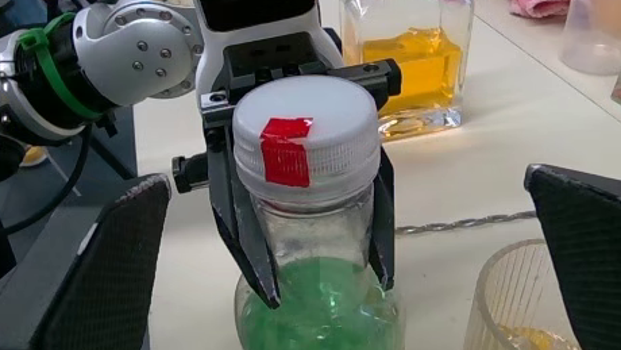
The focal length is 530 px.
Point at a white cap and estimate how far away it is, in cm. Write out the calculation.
Position in the image: (305, 133)
Edge pixels: (235, 143), (378, 136)
Apparent size = sqrt((378 - 235)^2 + (143 - 136)^2) = 143 px
True size ≈ 3.4 cm
Distance = focal length * true size / apparent size = 530 * 3.4 / 143 = 12.6 cm
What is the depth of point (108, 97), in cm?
29.5
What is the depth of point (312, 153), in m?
0.118
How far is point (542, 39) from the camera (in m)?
0.558
